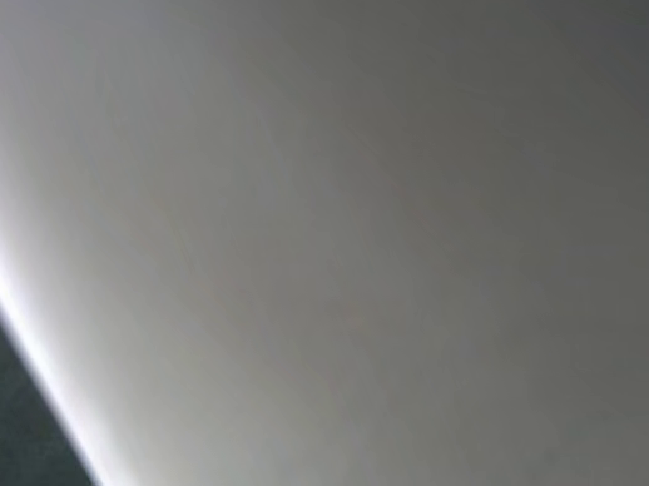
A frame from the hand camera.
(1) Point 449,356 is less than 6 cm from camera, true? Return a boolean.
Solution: false
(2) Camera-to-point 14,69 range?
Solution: about 9.0 cm
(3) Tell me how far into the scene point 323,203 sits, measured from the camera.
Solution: about 8.4 cm
